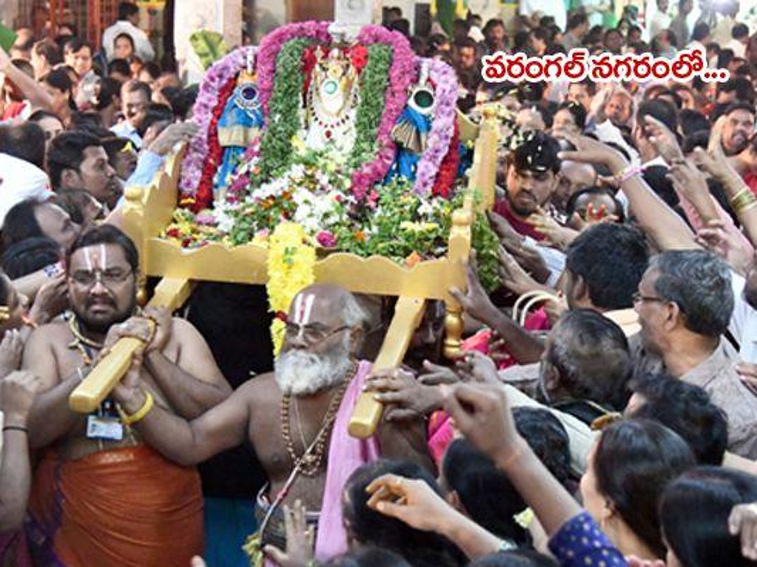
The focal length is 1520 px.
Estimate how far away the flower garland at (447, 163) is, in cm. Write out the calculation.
Edge pixels: (456, 119), (433, 195)
Physical size ≈ 33.3 cm
Size in pixels = √((456 - 433)² + (195 - 119)²) = 79 px
Distance from the camera = focal length · physical size / size in pixels = 1520 · 33.3 / 79 = 640.7 cm
